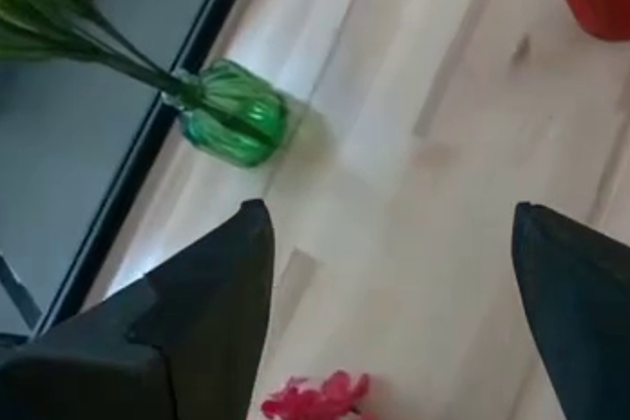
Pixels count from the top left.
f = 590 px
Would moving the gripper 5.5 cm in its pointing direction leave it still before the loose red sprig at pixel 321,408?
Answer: Yes
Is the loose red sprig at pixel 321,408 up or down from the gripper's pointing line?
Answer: It's down.
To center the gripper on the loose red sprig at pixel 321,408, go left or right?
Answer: Left, I think.
